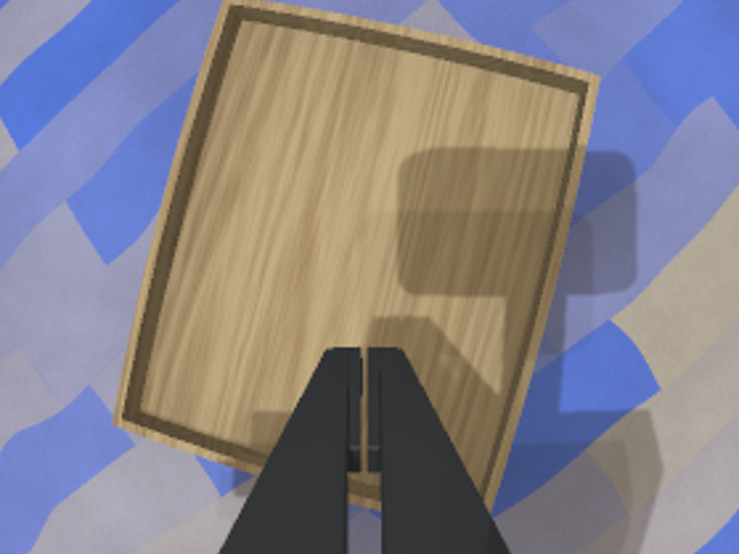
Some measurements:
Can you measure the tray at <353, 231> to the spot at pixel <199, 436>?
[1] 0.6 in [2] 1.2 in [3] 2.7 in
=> [3] 2.7 in
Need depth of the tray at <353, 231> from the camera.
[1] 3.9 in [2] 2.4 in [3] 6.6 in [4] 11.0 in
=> [3] 6.6 in
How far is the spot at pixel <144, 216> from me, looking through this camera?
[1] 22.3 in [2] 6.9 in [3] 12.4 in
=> [2] 6.9 in
